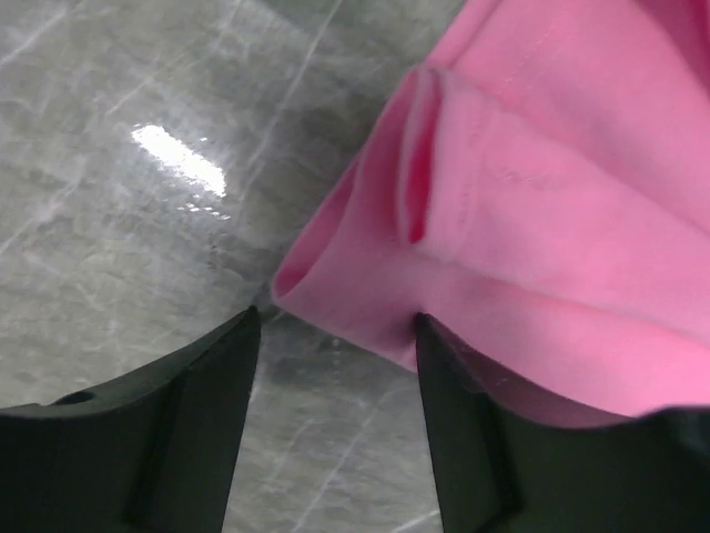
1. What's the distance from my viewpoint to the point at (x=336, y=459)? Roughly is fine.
18cm.
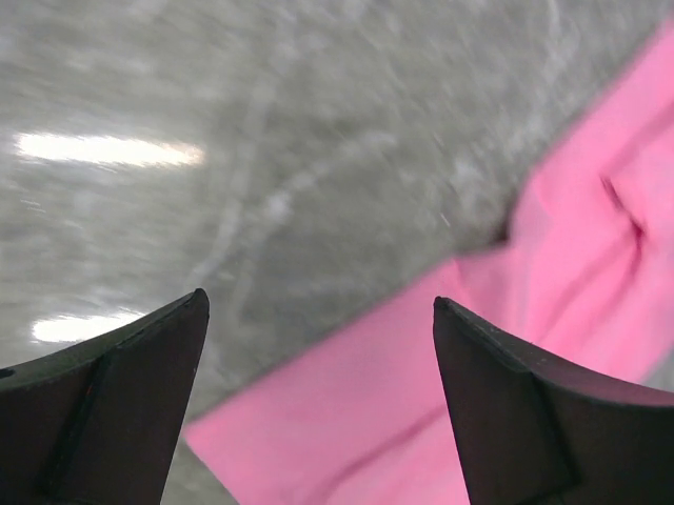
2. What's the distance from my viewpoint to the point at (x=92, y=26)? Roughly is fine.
22cm.
